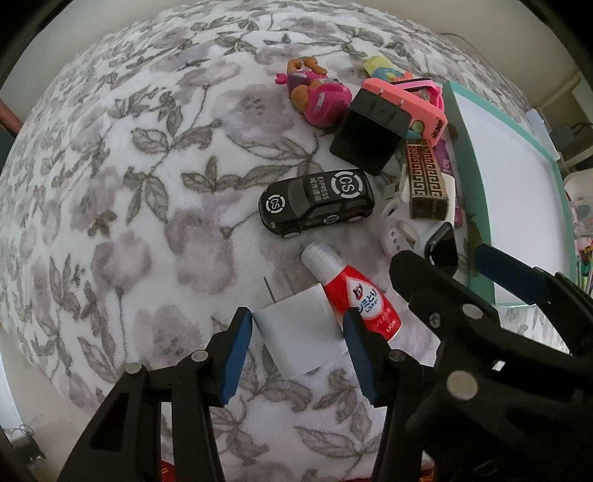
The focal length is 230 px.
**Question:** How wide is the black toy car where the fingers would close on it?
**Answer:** 3.3 centimetres

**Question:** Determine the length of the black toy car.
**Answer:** 7.0 centimetres

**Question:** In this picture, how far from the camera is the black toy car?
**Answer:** 13.2 centimetres

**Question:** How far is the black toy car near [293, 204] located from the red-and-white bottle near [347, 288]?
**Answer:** 5.8 centimetres

